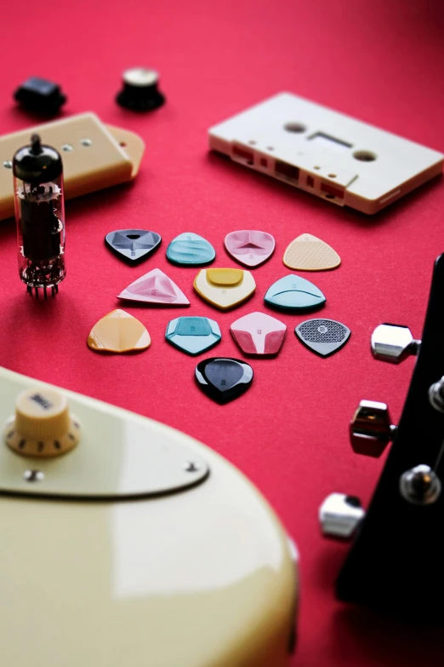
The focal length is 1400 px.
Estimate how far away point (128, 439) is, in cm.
46.3
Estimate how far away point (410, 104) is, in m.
0.707
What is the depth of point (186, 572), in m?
0.420
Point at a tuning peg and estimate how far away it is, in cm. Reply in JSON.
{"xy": [371, 428], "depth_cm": 46.9}
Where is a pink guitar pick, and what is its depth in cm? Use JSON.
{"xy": [155, 290], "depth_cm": 55.7}
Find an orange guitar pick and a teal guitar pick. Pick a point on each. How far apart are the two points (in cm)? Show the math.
Orange guitar pick: pixel (118, 333), depth ≈ 53.5 cm
Teal guitar pick: pixel (294, 294), depth ≈ 55.7 cm
Gap across the image ≈ 7.0 cm
Depth gap = 55.7 − 53.5 = 2.2 cm
Total distance = √(gap across the image² + depth gap²) = √(7.0² + 2.2²) = 7.3 cm
